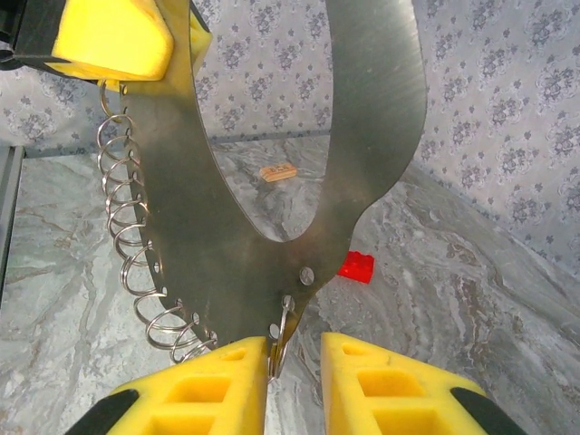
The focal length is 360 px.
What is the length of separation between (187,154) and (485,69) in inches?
26.69

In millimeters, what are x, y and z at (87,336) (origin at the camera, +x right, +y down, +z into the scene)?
(-196, 114, 337)

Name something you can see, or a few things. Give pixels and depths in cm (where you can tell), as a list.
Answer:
- keyring [283,327]
- small block [355,266]: 44.4 cm

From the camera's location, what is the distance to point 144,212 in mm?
146

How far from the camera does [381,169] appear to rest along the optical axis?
74 mm

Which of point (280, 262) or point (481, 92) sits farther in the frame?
point (481, 92)

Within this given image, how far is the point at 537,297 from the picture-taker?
0.475 metres

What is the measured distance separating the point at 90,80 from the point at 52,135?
58.1cm

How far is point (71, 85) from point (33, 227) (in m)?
0.272

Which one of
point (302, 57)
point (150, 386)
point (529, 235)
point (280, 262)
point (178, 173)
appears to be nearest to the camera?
point (150, 386)

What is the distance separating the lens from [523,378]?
1.210ft

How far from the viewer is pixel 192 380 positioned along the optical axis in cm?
7.1

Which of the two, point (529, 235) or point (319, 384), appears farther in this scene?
point (529, 235)

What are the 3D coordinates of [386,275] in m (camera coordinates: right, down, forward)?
(0.126, 0.076, 0.469)

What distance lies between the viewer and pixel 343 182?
0.079 metres

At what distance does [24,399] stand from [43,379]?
0.059 ft

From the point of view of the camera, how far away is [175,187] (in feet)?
0.417

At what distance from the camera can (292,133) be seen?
0.841 metres
